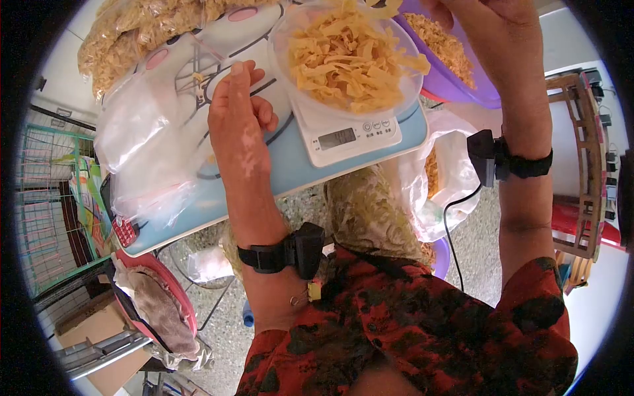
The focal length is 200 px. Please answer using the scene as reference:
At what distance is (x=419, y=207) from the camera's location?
0.432 meters

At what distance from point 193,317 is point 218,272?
1.115ft

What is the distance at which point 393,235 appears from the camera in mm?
360

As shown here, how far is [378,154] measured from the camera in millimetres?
276

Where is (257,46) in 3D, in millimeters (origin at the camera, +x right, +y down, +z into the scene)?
(-104, -232, 234)

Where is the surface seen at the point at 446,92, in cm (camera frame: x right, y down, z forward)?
(24.1, -21.0, 30.9)

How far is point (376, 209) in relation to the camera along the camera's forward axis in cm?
35.4

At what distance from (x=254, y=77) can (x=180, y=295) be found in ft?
1.449

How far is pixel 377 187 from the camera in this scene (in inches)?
13.80

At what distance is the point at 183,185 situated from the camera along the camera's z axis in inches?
8.91

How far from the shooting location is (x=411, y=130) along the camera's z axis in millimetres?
287

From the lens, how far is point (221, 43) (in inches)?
9.32

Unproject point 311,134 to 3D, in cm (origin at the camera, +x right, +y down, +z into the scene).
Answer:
(-1.6, -7.8, 24.2)

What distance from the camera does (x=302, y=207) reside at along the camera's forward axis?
31.30 inches
